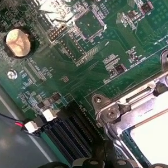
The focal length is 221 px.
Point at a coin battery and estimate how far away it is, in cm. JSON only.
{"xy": [17, 42], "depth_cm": 15.7}
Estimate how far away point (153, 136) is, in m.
0.150
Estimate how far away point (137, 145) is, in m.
0.156
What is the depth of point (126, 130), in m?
0.159
